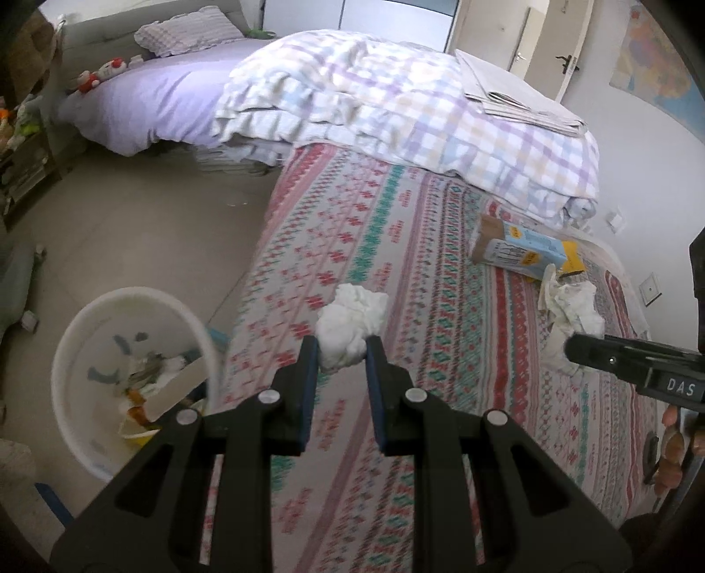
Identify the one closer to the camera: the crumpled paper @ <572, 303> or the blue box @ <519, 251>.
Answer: crumpled paper
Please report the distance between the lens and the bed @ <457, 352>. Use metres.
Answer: 0.216
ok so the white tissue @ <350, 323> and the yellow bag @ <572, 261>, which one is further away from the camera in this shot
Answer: yellow bag
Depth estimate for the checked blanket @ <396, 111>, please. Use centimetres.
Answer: 32.4
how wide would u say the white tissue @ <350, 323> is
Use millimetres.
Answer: 25
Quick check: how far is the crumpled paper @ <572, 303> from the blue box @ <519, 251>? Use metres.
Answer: 0.132
